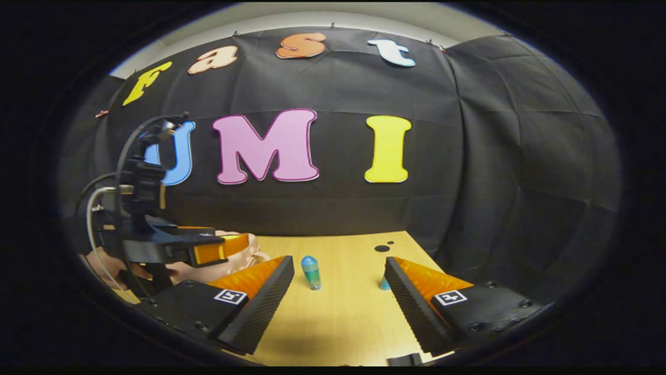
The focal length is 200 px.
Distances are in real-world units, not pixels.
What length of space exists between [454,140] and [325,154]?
538 mm

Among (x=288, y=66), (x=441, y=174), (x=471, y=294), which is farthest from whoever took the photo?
(x=441, y=174)

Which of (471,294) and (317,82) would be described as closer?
(471,294)

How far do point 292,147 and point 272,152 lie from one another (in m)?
0.069

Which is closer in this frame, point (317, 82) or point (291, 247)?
point (317, 82)

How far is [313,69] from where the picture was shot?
54.2cm

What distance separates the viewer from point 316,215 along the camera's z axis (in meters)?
0.680

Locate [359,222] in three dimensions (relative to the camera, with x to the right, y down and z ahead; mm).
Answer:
(100, 150, 705)

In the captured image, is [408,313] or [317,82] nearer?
[408,313]

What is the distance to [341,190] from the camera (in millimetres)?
650

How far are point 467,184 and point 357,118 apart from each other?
1.812 feet

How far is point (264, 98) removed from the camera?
54.4cm

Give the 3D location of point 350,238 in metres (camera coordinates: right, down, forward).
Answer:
(0.067, 0.226, 0.715)

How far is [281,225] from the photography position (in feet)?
2.269

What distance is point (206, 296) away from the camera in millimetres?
62

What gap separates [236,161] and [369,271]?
0.587m

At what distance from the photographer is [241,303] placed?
6.5 centimetres

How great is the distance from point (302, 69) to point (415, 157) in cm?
54.7

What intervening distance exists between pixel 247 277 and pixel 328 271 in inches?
18.27

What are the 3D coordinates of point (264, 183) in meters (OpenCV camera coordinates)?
(-0.233, -0.018, 0.615)

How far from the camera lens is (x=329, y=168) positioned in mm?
624

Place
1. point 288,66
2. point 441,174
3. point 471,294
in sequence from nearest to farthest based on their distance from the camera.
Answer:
point 471,294 → point 288,66 → point 441,174

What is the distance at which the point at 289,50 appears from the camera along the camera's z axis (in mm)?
516
